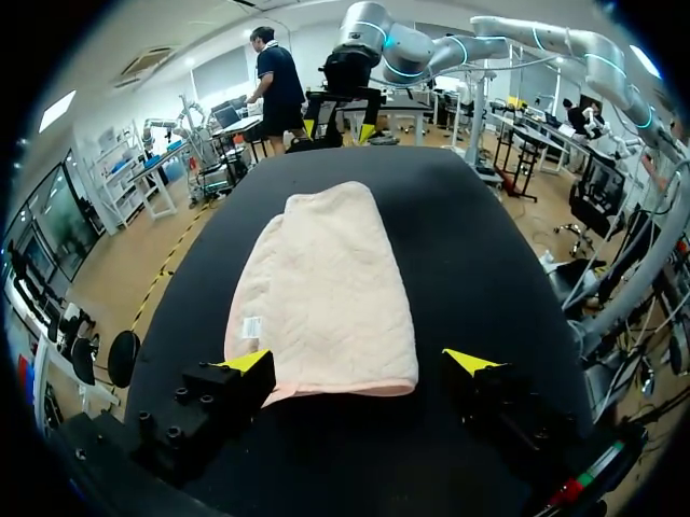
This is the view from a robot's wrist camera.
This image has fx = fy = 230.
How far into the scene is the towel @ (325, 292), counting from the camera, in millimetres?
263 mm
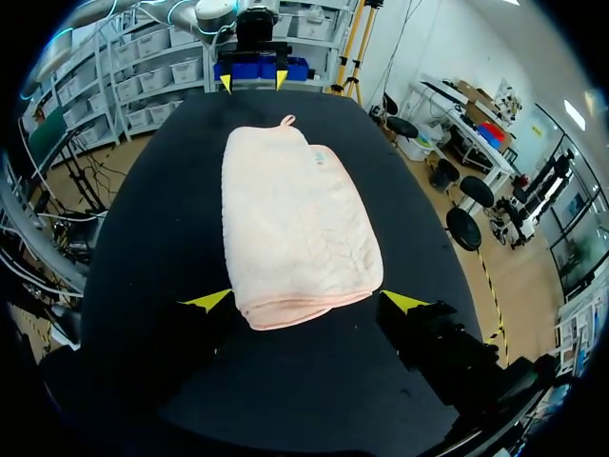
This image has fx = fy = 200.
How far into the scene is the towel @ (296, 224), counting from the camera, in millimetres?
271 mm
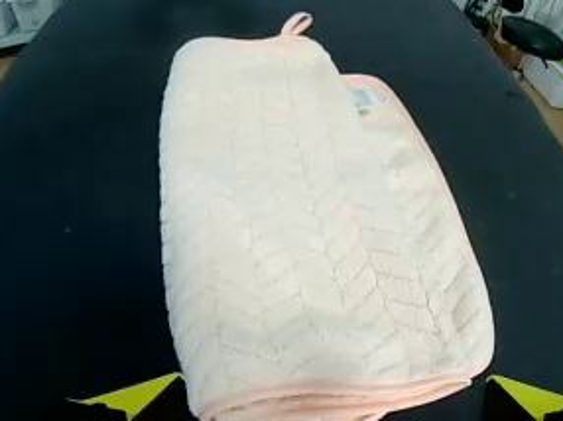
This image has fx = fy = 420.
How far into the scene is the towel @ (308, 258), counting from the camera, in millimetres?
261 mm
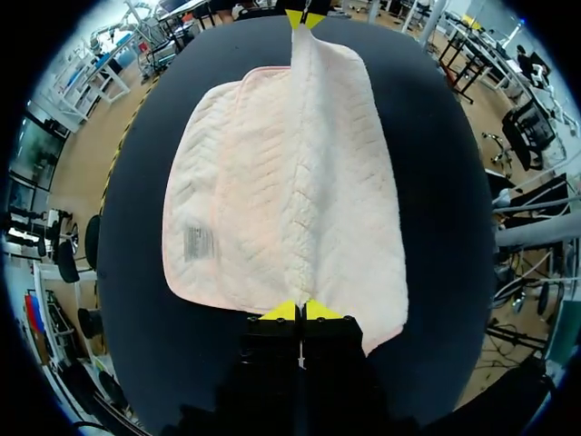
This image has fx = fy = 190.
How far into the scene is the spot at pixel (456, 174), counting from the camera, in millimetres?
202 mm
